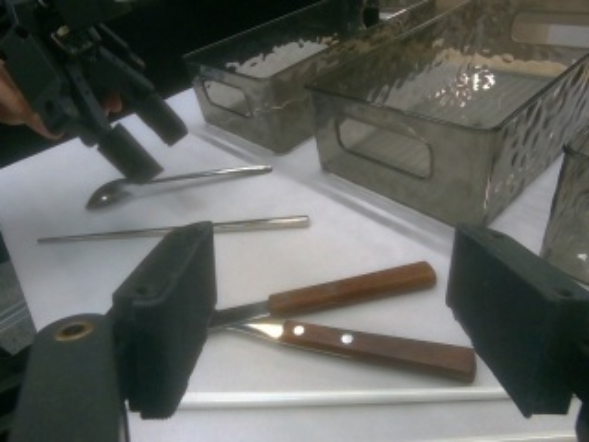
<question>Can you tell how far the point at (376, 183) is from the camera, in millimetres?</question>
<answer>Somewhere near 304 millimetres.</answer>
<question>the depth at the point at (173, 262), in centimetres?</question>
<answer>The depth is 7.8 centimetres.</answer>
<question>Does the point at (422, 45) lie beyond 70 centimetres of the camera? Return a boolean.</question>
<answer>False</answer>
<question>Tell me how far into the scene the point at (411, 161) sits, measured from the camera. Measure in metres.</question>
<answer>It's 0.326 metres away.</answer>
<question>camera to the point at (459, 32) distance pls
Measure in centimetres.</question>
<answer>I'd estimate 41.9 centimetres.</answer>
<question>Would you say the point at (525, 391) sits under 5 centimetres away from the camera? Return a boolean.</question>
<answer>False</answer>
